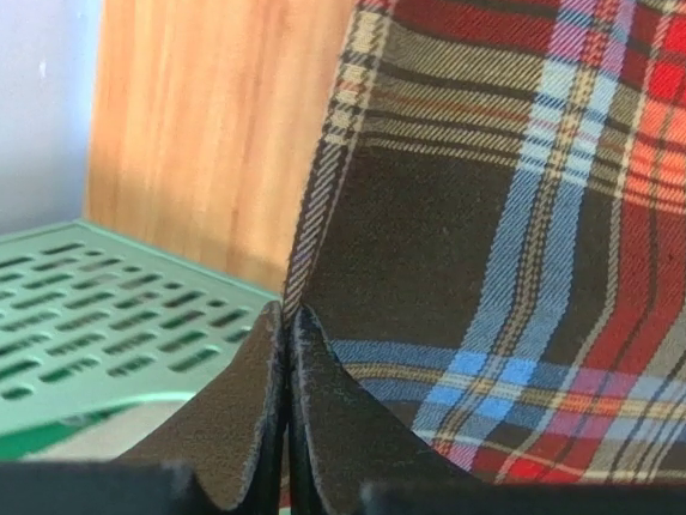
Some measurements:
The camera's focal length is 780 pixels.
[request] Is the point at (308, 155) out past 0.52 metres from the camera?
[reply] Nope.
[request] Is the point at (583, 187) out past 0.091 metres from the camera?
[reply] Yep.
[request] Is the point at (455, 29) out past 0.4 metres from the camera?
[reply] Nope.
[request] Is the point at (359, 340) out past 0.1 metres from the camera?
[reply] Yep.
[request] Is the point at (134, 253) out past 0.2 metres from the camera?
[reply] Yep.
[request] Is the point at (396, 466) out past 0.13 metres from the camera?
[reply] Nope.
